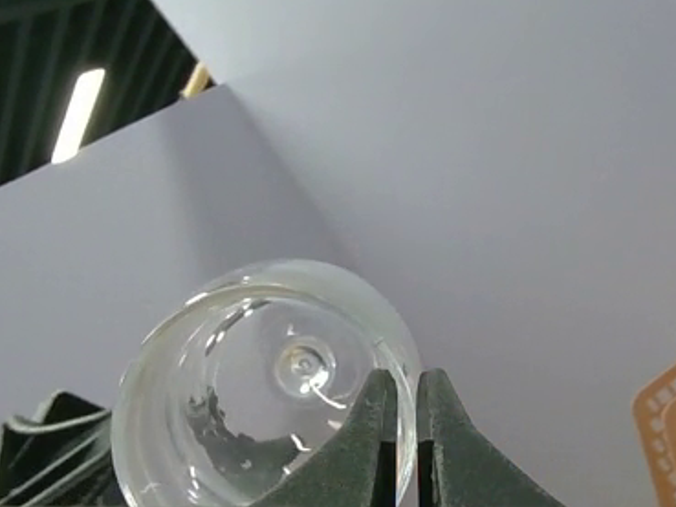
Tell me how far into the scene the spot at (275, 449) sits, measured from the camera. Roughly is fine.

Close to 179 mm.

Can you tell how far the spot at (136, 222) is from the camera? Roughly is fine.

It's about 999 mm away.

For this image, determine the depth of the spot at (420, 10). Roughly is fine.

It's about 806 mm away.

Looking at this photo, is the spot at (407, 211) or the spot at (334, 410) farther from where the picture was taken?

The spot at (407, 211) is farther.

